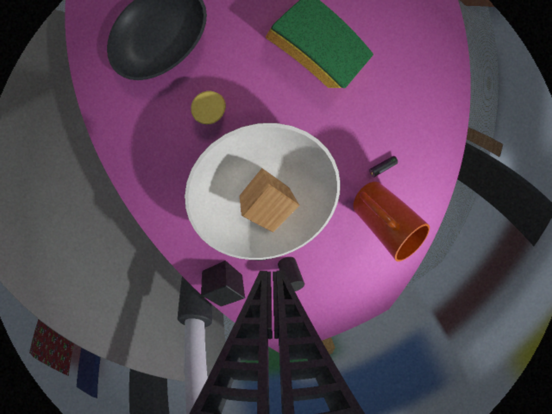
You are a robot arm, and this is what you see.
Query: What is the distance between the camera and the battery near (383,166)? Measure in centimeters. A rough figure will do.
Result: The depth is 23 cm.
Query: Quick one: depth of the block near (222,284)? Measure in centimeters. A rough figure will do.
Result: 25 cm from the camera.
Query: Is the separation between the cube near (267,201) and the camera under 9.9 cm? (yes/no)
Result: No.
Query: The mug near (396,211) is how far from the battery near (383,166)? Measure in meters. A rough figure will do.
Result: Around 0.07 m, point to point.
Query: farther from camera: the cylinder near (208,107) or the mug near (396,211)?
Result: The more distant is the mug.
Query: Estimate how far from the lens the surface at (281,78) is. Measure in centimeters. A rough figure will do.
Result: Its depth is about 16 cm.
